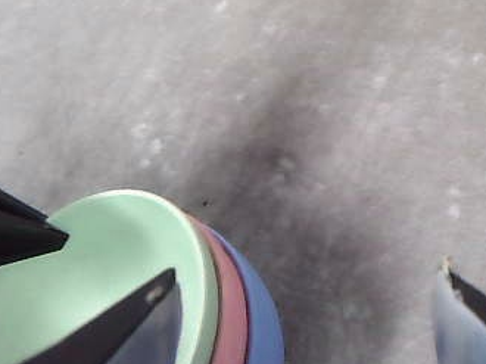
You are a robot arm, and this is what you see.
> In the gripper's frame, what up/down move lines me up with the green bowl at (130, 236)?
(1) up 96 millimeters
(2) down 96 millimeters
2
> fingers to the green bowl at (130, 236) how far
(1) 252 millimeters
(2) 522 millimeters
1
